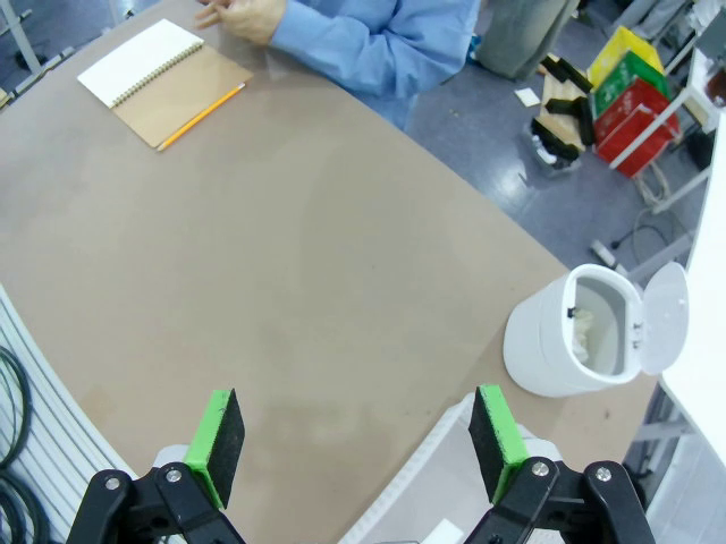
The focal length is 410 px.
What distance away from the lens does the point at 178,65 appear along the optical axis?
1.964 feet

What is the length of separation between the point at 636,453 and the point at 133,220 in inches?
78.65

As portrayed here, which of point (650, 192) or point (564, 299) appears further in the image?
point (650, 192)

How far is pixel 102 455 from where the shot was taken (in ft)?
1.65

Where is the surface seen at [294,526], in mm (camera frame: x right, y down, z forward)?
(-79, 276, 406)

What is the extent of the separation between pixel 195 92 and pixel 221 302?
36.1 cm

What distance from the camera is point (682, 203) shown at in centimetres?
197.5

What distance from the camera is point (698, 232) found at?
0.70 metres

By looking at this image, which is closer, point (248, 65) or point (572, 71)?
point (248, 65)

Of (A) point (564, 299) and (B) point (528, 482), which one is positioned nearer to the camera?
(B) point (528, 482)

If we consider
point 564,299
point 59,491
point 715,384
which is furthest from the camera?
point 715,384

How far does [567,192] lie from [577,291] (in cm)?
155.9

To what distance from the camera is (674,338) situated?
329 mm

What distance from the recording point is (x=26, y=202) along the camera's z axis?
0.48 m

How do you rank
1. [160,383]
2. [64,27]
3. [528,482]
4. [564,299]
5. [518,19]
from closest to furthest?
[528,482] → [564,299] → [160,383] → [518,19] → [64,27]

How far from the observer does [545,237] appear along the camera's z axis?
167.0 centimetres

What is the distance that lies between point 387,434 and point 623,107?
2.11 m

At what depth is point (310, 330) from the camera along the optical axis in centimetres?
48.7

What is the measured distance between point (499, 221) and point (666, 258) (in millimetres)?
1364

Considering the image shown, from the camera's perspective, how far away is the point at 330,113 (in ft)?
1.98

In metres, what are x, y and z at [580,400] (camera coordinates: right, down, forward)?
(0.302, 0.166, 0.507)

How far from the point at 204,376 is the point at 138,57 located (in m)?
0.58

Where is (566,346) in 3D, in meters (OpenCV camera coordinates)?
(0.207, 0.066, 0.384)
